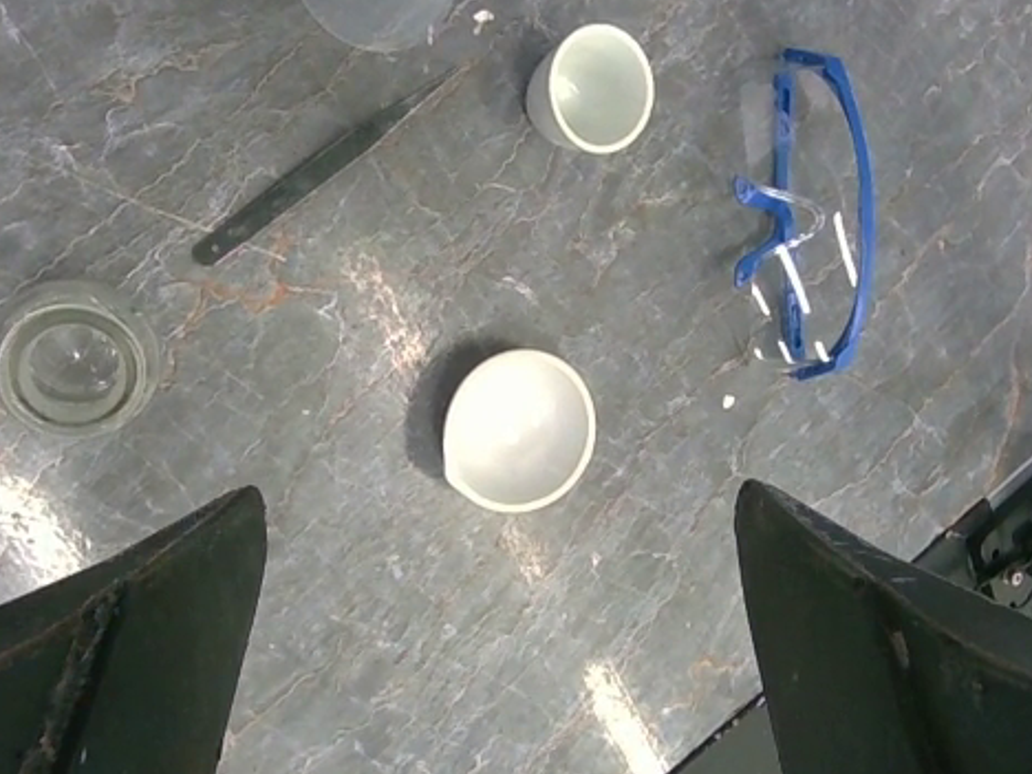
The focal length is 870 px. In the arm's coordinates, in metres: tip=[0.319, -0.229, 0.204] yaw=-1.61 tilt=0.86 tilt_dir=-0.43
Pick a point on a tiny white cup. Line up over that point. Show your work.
Tiny white cup: pixel (592, 89)
Going straight down, the gripper lands at: (297, 397)
Gap right in the picture ≈ 0.115 m
Gap up in the picture ≈ 0.120 m
Picture right, in the arm's axes = (cos(yaw), sin(yaw)) = (cos(-1.61), sin(-1.61)) = (-0.039, -0.999)
Picture up, in the arm's axes = (-sin(yaw), cos(yaw)) = (0.999, -0.039)
Move = gap right · picture right + gap up · picture up = 0.115 · (-0.039, -0.999) + 0.120 · (0.999, -0.039) = (0.115, -0.120) m
New position = tip + move = (0.319, -0.229) + (0.115, -0.120) = (0.434, -0.349) m
Distance to move = √(0.115² + (-0.120)²) = 0.166 m
Lined up to begin with (within 0.02 m)? 0.166 ≥ 0.02, so no
